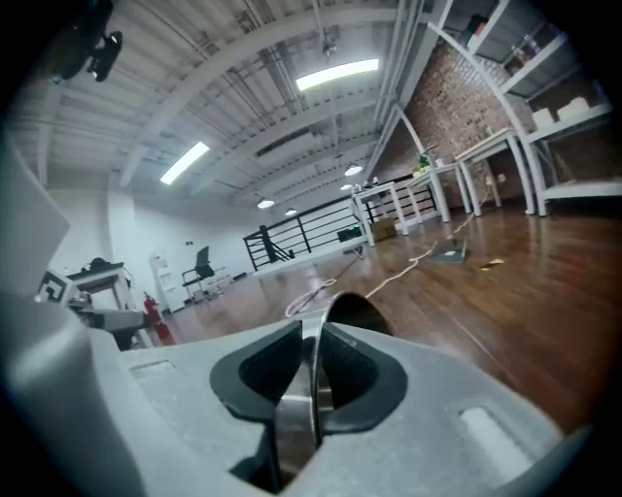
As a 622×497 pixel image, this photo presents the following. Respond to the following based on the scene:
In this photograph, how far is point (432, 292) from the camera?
0.503 m

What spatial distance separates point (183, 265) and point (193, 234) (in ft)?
3.060

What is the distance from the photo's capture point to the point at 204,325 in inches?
40.28

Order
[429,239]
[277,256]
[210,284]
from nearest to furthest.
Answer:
[429,239]
[210,284]
[277,256]

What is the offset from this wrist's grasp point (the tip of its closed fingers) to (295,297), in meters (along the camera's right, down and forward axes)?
(-0.124, 0.314, 0.971)

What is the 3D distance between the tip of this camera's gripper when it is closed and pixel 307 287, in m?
1.147

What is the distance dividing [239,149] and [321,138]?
1.991 m

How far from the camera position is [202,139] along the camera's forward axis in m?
2.025

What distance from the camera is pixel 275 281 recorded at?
200.4 centimetres

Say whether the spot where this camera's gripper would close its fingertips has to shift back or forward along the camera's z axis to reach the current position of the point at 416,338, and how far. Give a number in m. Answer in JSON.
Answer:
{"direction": "forward", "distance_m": 0.238}

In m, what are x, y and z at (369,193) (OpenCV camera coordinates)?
(0.766, -0.757, 1.844)

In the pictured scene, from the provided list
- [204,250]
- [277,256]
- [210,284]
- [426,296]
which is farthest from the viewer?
[277,256]

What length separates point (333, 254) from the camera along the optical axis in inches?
98.90

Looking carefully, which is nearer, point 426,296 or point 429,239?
point 426,296

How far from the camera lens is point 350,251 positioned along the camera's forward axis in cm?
217.1

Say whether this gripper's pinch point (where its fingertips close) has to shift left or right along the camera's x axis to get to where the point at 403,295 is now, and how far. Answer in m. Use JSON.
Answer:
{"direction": "right", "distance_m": 0.415}

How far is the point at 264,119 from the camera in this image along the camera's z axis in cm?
230.3

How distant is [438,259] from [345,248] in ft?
6.973

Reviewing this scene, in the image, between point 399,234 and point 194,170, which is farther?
point 194,170

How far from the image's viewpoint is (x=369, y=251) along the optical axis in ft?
5.556

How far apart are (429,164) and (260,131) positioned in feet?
10.802

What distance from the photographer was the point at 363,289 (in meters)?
0.807

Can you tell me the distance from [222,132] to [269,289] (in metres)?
3.080

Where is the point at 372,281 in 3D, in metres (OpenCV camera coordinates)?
(0.377, 0.201, 0.881)

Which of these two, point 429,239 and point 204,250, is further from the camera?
point 204,250

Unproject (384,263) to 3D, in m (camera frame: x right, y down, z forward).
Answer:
(0.570, 0.114, 1.104)

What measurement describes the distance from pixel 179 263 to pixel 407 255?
159.13 inches
